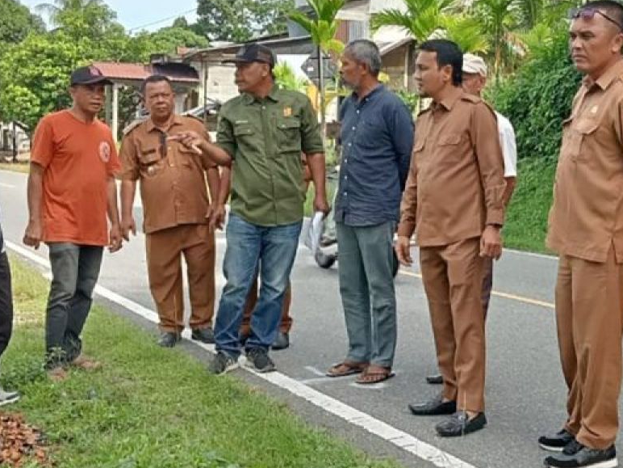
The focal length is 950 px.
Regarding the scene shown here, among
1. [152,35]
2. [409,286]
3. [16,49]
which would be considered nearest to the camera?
[409,286]

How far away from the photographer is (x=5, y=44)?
159 feet

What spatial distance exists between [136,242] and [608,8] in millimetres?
9466

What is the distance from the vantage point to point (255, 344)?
19.9ft

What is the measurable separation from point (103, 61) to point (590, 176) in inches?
1451

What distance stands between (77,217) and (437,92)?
2.30 metres

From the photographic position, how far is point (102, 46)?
134ft

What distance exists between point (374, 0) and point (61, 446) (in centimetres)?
3265

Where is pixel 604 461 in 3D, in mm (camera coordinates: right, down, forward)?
(1296, 1005, 4319)

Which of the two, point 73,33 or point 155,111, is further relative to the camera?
point 73,33

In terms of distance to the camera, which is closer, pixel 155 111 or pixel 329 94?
pixel 155 111

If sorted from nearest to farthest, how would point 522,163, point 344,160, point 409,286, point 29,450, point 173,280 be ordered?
point 29,450 → point 344,160 → point 173,280 → point 409,286 → point 522,163

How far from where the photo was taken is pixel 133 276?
1009 centimetres

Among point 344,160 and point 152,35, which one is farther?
point 152,35

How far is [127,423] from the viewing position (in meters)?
4.67

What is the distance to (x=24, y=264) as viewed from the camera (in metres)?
10.7

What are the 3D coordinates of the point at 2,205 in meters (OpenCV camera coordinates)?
(-6.07, -0.56, 18.40)

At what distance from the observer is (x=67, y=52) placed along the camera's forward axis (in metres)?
38.3

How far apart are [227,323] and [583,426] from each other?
238 centimetres

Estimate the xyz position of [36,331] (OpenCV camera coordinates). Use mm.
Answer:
(-2070, 737, 7064)

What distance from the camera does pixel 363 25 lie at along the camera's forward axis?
34.8m

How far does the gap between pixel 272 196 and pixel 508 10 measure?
15.2 metres

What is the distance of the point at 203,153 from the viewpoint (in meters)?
6.00
